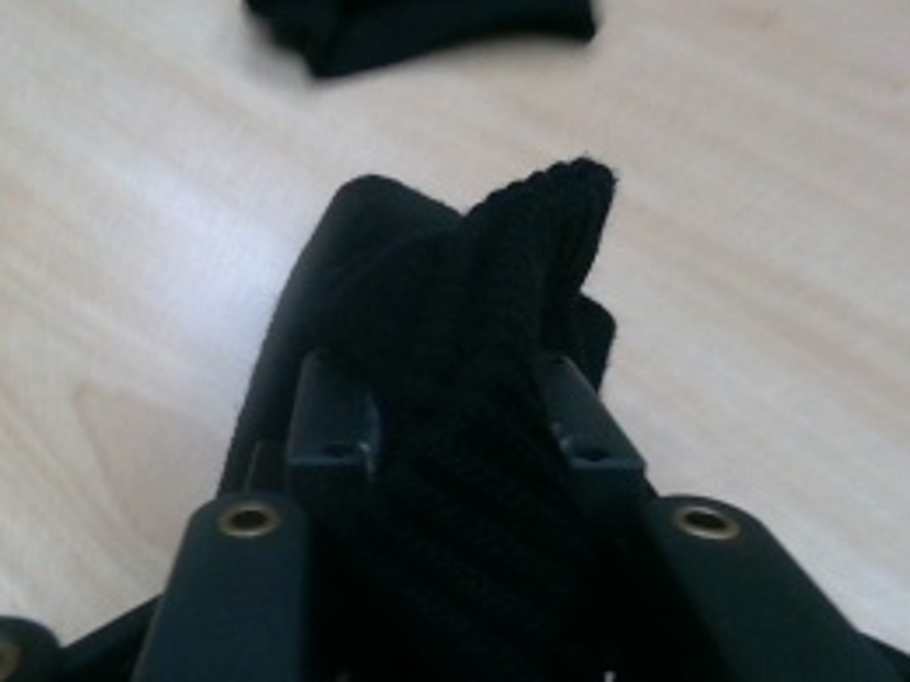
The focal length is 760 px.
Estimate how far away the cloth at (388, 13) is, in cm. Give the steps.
Actual size: about 9.4 cm
Edges: (260, 13), (593, 13)
Apparent size = 593 - 260 = 333 px
Depth = focal length * actual size / apparent size = 760 * 9.4 / 333 = 21.5 cm
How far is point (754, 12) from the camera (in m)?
0.24
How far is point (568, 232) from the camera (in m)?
0.10
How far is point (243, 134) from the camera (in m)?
0.19
